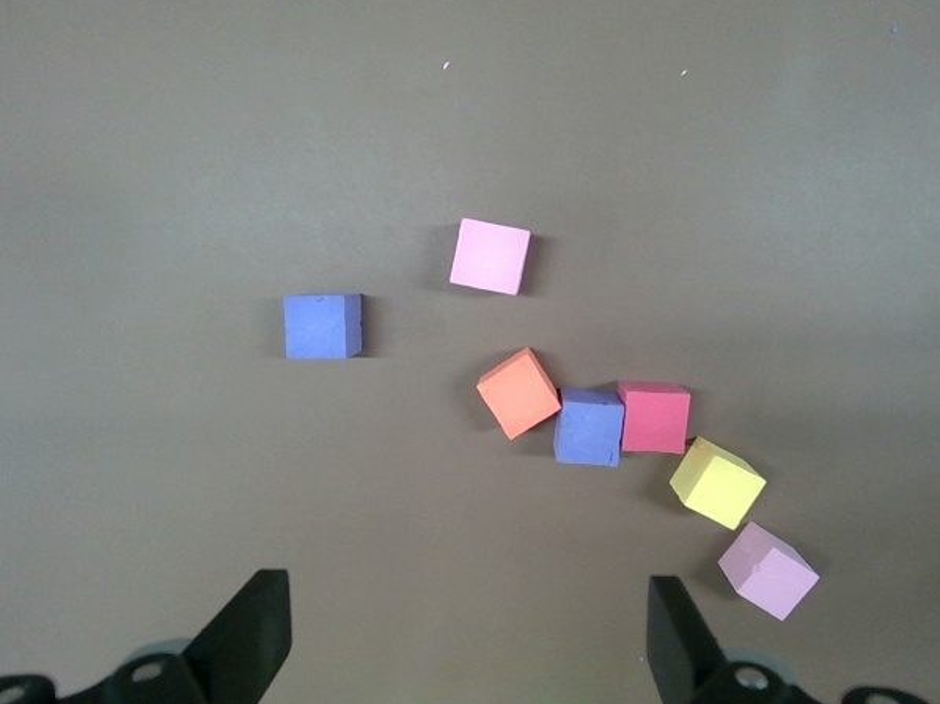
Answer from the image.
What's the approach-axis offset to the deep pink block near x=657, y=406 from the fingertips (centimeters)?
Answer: 41.6
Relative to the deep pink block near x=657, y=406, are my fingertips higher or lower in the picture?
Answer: lower
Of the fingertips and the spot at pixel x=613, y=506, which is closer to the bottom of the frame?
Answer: the fingertips
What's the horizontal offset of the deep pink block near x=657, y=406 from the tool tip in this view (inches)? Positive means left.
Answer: -6.0
